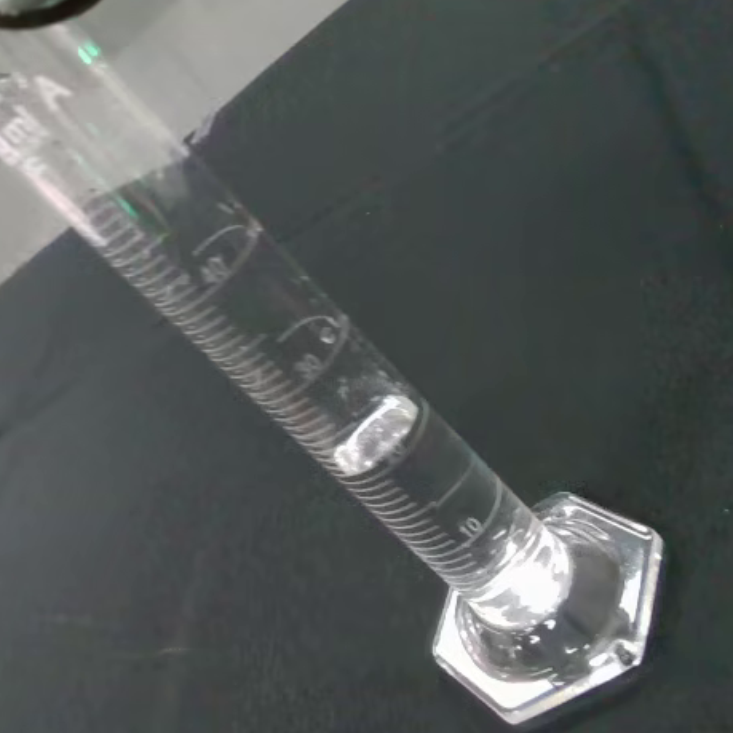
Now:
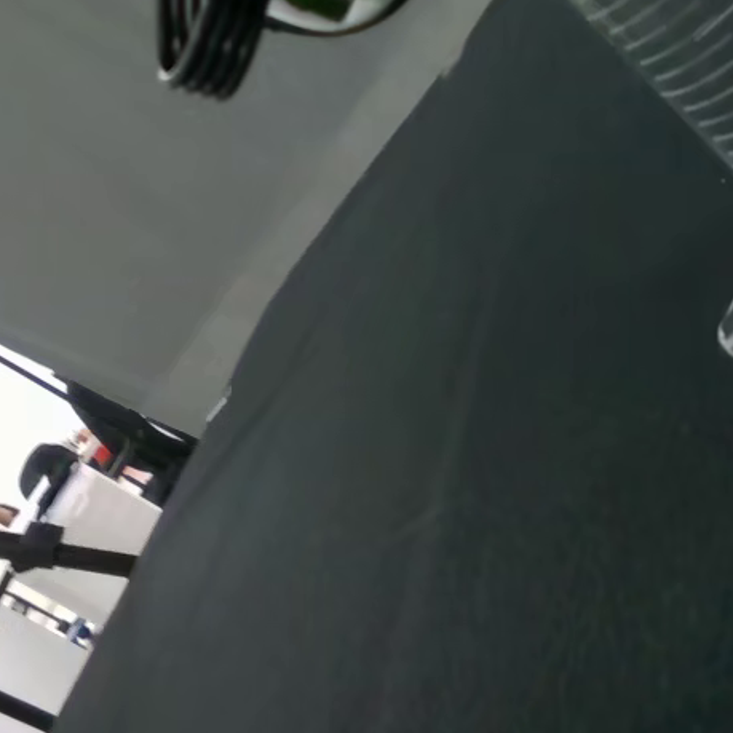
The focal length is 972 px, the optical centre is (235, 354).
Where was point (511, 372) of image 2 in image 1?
[243, 546]
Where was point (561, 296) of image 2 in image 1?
[287, 494]
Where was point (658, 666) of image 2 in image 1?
out of view
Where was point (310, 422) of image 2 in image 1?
[47, 485]
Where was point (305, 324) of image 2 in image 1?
[38, 357]
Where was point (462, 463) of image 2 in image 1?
[197, 613]
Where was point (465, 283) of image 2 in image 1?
[207, 422]
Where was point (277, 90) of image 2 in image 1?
hidden
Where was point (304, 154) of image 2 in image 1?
hidden
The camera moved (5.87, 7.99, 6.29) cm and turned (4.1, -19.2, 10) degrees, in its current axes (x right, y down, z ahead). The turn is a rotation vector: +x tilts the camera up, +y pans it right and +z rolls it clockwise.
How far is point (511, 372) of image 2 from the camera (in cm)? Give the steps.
In image 1: (243, 546)
Lens distortion: small
With the camera's turn undone = (243, 546) rotated by (-4.1, 19.2, -10) degrees = (628, 601)
Disparity in y = 601 - 372 = 229 px
Pixels from centre = 601 - 354 = 247 px
Depth = (focal length * move down - pixels from centre * move ahead) / disparity = (972 * 7.99 - 247 * 6.29) / 229 = (7766.28 - 1553.63) / 229 = 6212.65 / 229 = 27.1 cm
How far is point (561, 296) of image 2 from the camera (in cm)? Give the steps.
In image 1: (287, 494)
Lens distortion: small
With the camera's turn undone = (287, 494) rotated by (-4.1, 19.2, -10) degrees = (668, 538)
Disparity in y = 538 - 296 = 242 px
Pixels from centre = 538 - 354 = 184 px
Depth = (focal length * move down - pixels from centre * move ahead) / disparity = (972 * 7.99 - 184 * 6.29) / 242 = (7766.28 - 1157.36) / 242 = 6608.92 / 242 = 27.3 cm
